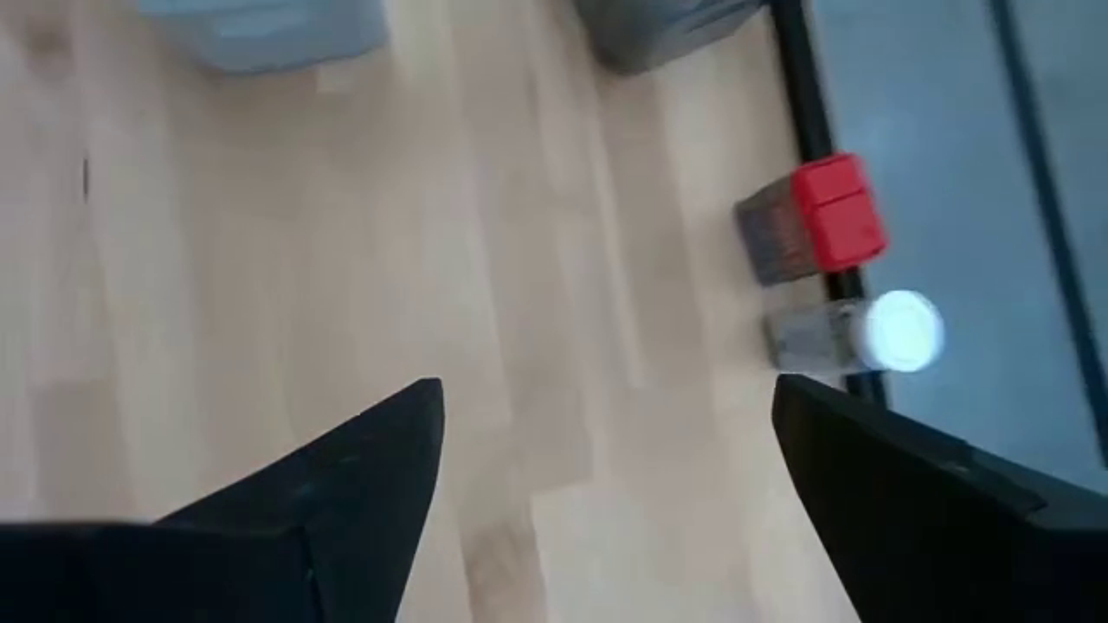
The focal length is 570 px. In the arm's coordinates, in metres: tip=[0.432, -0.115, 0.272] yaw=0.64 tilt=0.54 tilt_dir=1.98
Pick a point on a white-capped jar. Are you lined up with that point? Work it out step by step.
White-capped jar: pixel (868, 333)
Where the gripper would land: (515, 406)
Offset right in the image: about 0.183 m
Offset up in the image: about 0.040 m
Image right, in the arm's axes = (cos(yaw), sin(yaw)) = (cos(0.64), sin(0.64)) = (0.802, 0.597)
Image up, in the arm's axes = (-sin(yaw), cos(yaw)) = (-0.597, 0.802)
Move = offset right * image right + offset up * image up = 0.183 * (0.802, 0.597) + 0.040 * (-0.597, 0.802) = (0.123, 0.141) m
Goal = tip + move = (0.432, -0.115) + (0.123, 0.141) = (0.555, 0.026) m
Length of the move = sqrt(0.123^2 + 0.141^2) = 0.187 m
Lined up (within 0.02 m)? 0.187 >= 0.02, so no
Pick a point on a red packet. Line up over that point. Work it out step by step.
Red packet: pixel (814, 218)
Where the gripper would land: (515, 406)
Offset right in the image: about 0.169 m
Offset up in the image: about 0.111 m
Image right, in the arm's axes = (cos(yaw), sin(yaw)) = (cos(0.64), sin(0.64)) = (0.802, 0.597)
Image up, in the arm's axes = (-sin(yaw), cos(yaw)) = (-0.597, 0.802)
Move = offset right * image right + offset up * image up = 0.169 * (0.802, 0.597) + 0.111 * (-0.597, 0.802) = (0.069, 0.190) m
Goal = tip + move = (0.432, -0.115) + (0.069, 0.190) = (0.501, 0.075) m
Length of the move = sqrt(0.069^2 + 0.190^2) = 0.202 m
Lined up to begin with (within 0.02 m)? 0.202 >= 0.02, so no
